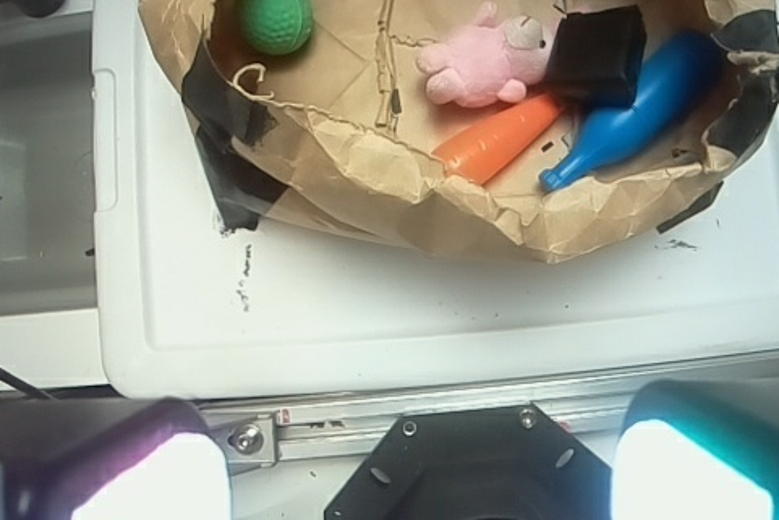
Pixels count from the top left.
### If you extend the line from the blue bottle @ [681, 72] through the orange carrot beyond the orange carrot, does it keep heading right or left horizontally?
left

### Which side of the orange carrot needs a block so the blue bottle @ [681, 72] can't slide sideways into it, right or left, from the camera's view?
right

### If your eyes travel down the frame, which of the orange carrot or the pink plush bunny is the final one they meet?
the orange carrot

### If an object sitting exactly at the photo's centre swapped places with the small matte black square box @ [598, 47], which way would the small matte black square box @ [598, 47] move, right or left?
left

